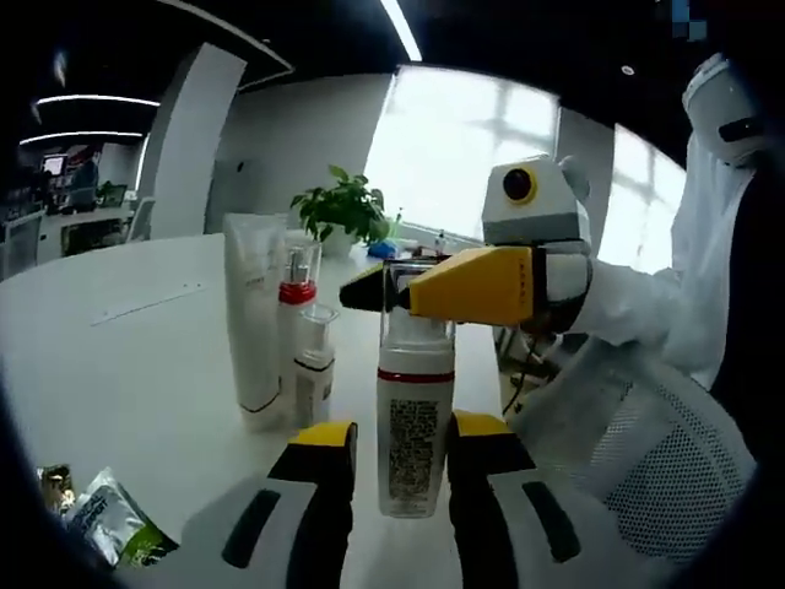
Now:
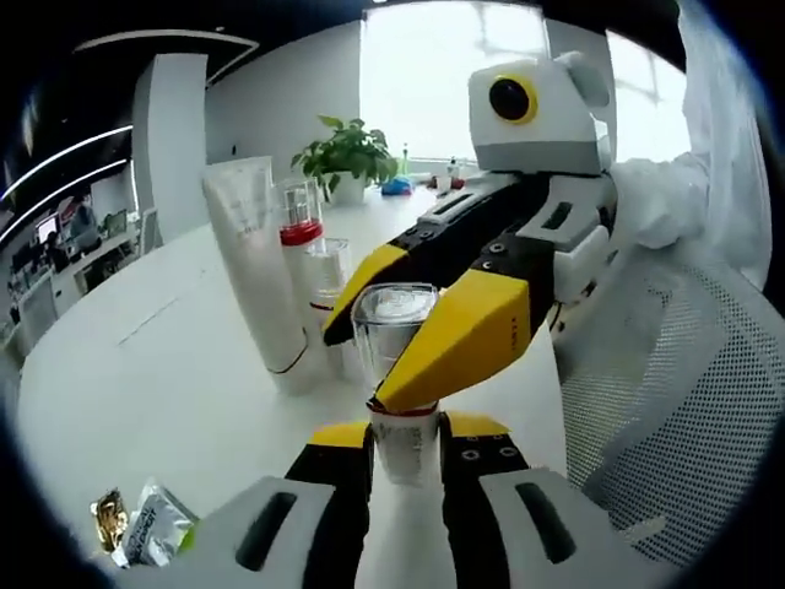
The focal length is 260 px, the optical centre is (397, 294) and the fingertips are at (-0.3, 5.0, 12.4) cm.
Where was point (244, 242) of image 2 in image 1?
[249, 291]
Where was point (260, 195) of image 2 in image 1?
[271, 252]
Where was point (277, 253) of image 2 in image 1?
[273, 306]
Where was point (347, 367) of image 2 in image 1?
[315, 418]
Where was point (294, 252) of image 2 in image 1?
[289, 310]
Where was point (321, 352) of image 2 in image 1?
[292, 399]
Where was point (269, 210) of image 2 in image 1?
[275, 266]
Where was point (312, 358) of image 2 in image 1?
[282, 404]
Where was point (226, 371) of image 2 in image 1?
[195, 391]
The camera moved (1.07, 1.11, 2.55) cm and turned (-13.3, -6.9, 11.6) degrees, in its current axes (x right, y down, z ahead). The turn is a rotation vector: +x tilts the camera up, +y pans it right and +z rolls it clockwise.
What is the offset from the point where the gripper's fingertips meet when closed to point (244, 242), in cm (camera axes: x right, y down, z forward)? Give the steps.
Match in image 1: (249, 291)
Lens distortion: too large to triangulate
Estimated depth ≈ 13.3 cm
Right of the camera ≈ -9.1 cm
Down from the camera ≈ -3.1 cm
From the fingertips = (right, down, depth) − fingertips = (-9.1, -3.1, 13.3) − (-0.3, 5.0, 12.4) = (-8.8, -8.1, 0.9) cm
Would the fingertips close on that exact spot? no
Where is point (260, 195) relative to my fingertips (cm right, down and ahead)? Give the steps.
Match in image 1: (271, 252)
Lens distortion: too large to triangulate
Estimated depth ≈ 14.1 cm
Right of the camera ≈ -8.7 cm
Down from the camera ≈ -6.3 cm
From the fingertips = (right, down, depth) − fingertips = (-8.7, -6.3, 14.1) − (-0.3, 5.0, 12.4) = (-8.4, -11.3, 1.7) cm
Would the fingertips close on that exact spot? no
